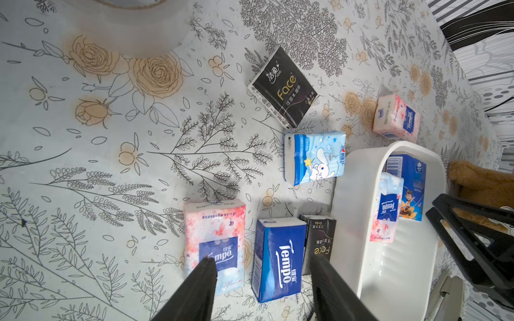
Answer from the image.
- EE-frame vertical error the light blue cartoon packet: 0.3 centimetres up
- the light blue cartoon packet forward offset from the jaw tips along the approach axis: 11.4 centimetres
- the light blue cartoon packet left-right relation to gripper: right
